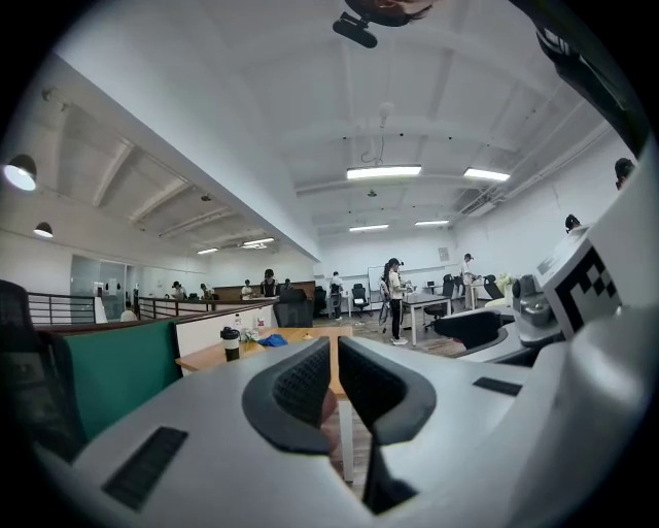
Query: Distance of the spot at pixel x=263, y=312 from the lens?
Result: 1.64 meters.
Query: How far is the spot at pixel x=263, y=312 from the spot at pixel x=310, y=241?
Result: 3.10 meters.
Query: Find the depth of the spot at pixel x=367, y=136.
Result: 2.20 meters.
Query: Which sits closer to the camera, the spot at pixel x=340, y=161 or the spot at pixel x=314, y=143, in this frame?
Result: The spot at pixel x=314, y=143.
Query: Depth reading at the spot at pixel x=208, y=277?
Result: 5.67 meters.
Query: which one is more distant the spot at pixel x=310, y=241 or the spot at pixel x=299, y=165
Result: The spot at pixel x=310, y=241.
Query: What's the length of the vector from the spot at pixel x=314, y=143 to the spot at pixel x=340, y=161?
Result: 0.67 meters.
